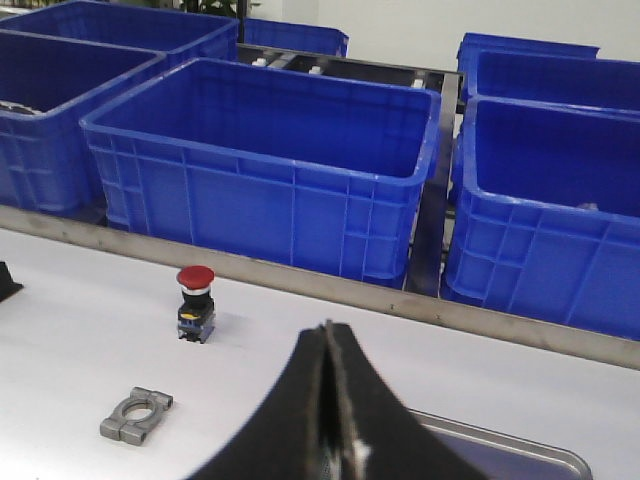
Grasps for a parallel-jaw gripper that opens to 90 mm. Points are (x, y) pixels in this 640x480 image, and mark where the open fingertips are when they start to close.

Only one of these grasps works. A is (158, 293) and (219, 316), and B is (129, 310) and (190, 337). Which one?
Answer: A

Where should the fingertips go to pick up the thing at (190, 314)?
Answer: [[167, 301], [225, 297]]

